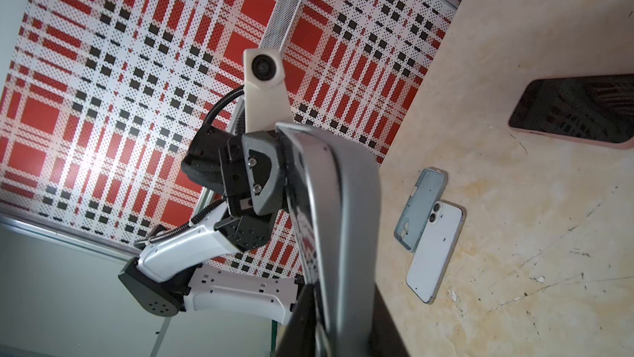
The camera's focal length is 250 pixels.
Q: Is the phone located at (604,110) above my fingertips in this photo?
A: yes
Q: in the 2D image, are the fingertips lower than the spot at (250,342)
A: no
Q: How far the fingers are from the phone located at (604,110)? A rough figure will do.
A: 34 cm
